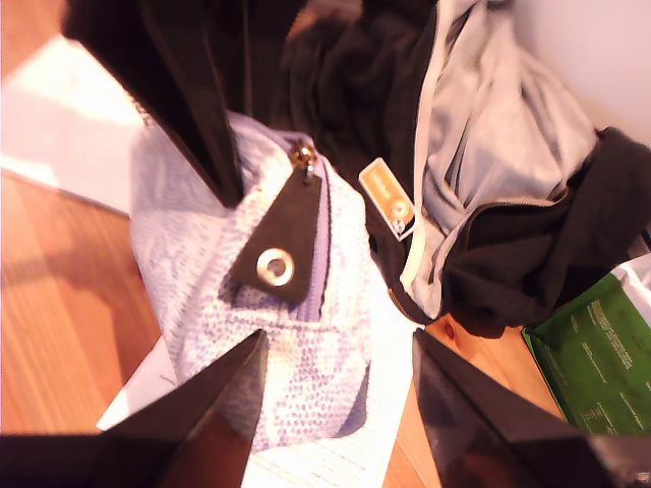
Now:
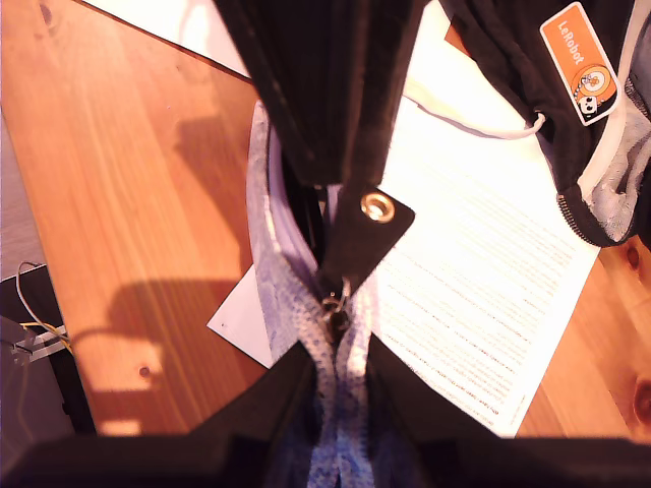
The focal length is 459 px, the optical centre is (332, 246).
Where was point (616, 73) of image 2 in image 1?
[413, 203]
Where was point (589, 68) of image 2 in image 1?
[395, 200]
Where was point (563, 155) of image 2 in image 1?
[385, 259]
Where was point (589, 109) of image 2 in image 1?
[400, 228]
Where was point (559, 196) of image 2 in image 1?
[389, 290]
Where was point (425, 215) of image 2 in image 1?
hidden
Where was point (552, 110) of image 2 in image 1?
[373, 229]
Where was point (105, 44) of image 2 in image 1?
[3, 194]
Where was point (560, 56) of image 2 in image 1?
[375, 194]
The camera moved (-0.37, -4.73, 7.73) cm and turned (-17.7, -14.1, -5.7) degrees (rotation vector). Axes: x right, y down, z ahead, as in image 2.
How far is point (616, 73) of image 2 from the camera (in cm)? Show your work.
In image 1: (413, 203)
Lens distortion: small
With the camera's turn undone = (413, 203) rotated by (17.7, 14.1, 5.7) degrees = (563, 56)
Shift in x = 563 - 616 = -53 px
Pixels from centre = 563 - 332 = 231 px
Depth = (focal length * move right - pixels from centre * move ahead) / shift = (459 * (-0.37) - 231 * 7.73) / (-53) = (-169.83 - 1785.63) / (-53) = -1955.46 / (-53) = 36.9 cm
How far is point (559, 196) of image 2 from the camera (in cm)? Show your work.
In image 1: (389, 290)
Lens distortion: small
With the camera's turn undone = (389, 290) rotated by (17.7, 14.1, 5.7) degrees = (515, 156)
Shift in x = 515 - 559 = -44 px
Pixels from centre = 515 - 332 = 183 px
Depth = (focal length * move right - pixels from centre * move ahead) / shift = (459 * (-0.37) - 183 * 7.73) / (-44) = (-169.83 - 1414.59) / (-44) = -1584.42 / (-44) = 36.0 cm
